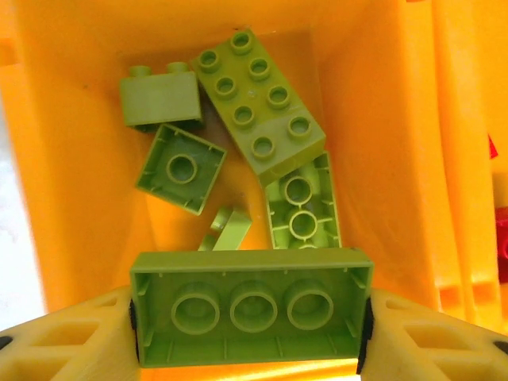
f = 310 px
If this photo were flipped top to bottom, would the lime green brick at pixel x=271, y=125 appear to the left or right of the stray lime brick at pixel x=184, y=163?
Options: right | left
right
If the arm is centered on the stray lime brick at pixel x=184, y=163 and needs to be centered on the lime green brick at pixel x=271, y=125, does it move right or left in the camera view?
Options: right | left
right
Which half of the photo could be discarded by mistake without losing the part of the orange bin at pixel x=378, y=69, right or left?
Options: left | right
left
